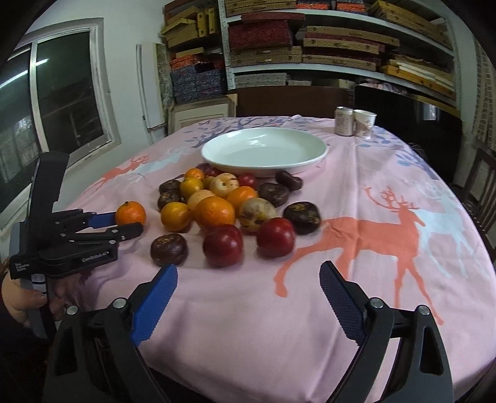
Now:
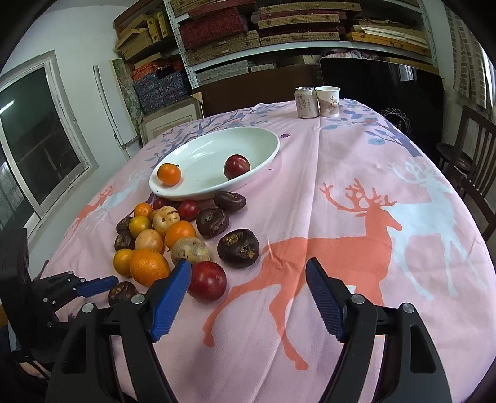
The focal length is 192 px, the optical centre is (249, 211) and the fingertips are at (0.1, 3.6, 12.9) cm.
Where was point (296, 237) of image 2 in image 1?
[348, 217]
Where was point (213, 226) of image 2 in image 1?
[276, 197]
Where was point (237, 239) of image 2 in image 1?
[304, 208]
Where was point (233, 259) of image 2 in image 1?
[299, 224]
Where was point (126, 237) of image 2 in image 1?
[173, 195]
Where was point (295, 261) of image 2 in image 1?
[351, 232]
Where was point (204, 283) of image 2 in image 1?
[281, 234]
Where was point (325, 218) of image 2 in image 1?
[369, 208]
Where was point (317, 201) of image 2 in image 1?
[361, 195]
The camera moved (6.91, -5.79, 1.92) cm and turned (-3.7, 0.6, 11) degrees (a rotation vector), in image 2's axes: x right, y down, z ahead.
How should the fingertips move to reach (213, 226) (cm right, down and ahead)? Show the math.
In image 1: (276, 197)
Lens distortion: small
Without the rotation = (276, 197) rotated by (3.7, -0.6, -11) degrees = (270, 180)
Parallax in x = 270 − 213 = 57 px
Pixels from centre = 270 − 249 = 21 px
Depth = (focal length × move right − pixels from centre × move ahead) / parallax = (192 × 6.91 − 21 × 1.92) / 57 = (1326.72 − 40.32) / 57 = 1286.4 / 57 = 22.6 cm
Right of the camera = (x − centre x) × depth / focal length = (213 − 249) × 22.6 / 192 = -4.2 cm
Down from the camera = (y − centre y) × depth / focal length = (226 − 211) × 22.6 / 192 = 1.8 cm
From the fingertips = (right, down, depth) − fingertips = (-4.2, 1.8, 22.6) − (0.1, 3.6, 12.9) = (-4.3, -1.8, 9.7) cm
Would the fingertips close on that exact spot? no
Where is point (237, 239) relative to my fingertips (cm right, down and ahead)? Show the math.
In image 1: (304, 208)
Lens distortion: small
Without the rotation = (304, 208) rotated by (3.7, -0.6, -11) degrees = (299, 185)
Parallax in x = 299 − 237 = 62 px
Pixels from centre = 299 − 249 = 50 px
Depth = (focal length × move right − pixels from centre × move ahead) / parallax = (192 × 6.91 − 50 × 1.92) / 62 = (1326.72 − 96) / 62 = 1230.72 / 62 = 19.9 cm
Right of the camera = (x − centre x) × depth / focal length = (237 − 249) × 19.9 / 192 = -1.2 cm
Down from the camera = (y − centre y) × depth / focal length = (239 − 211) × 19.9 / 192 = 2.9 cm
From the fingertips = (right, down, depth) − fingertips = (-1.2, 2.9, 19.9) − (0.1, 3.6, 12.9) = (-1.3, -0.7, 7.0) cm
Would the fingertips close on that exact spot? no
